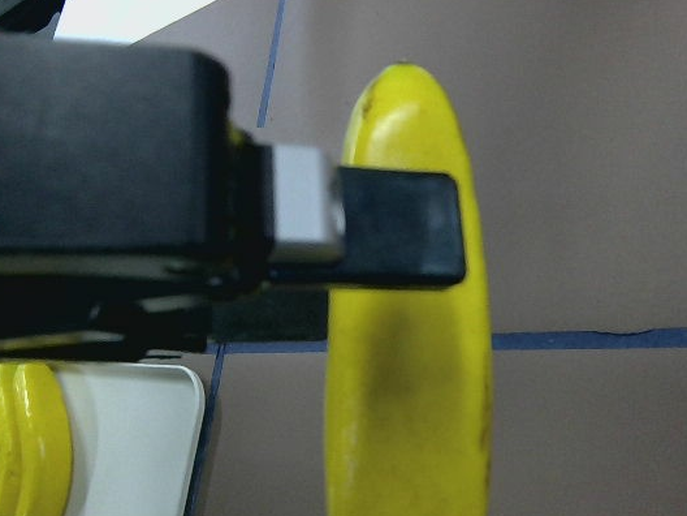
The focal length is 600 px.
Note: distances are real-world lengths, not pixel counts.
(1) Now find how far the spot at (x=159, y=420) is from the spot at (x=547, y=141).
Solution: About 37.0 centimetres.
(2) Roughly how far is the spot at (x=90, y=510) from the spot at (x=544, y=464) in the actual scene?
Solution: About 39.4 centimetres.
(3) I'm checking: the spot at (x=90, y=510) further than 21 centimetres from the camera?
Solution: Yes.
(4) Looking at this photo, what's the depth of the spot at (x=547, y=141)?
Solution: About 37.4 centimetres.
(5) Tell me the distance from the viewpoint to the spot at (x=243, y=313).
Solution: About 14.8 centimetres.
(6) Checking: how far is the spot at (x=404, y=364) from my camera right now?
Solution: About 12.1 centimetres.
(7) Say how far the spot at (x=243, y=313) is from the spot at (x=94, y=291).
Solution: About 4.7 centimetres.
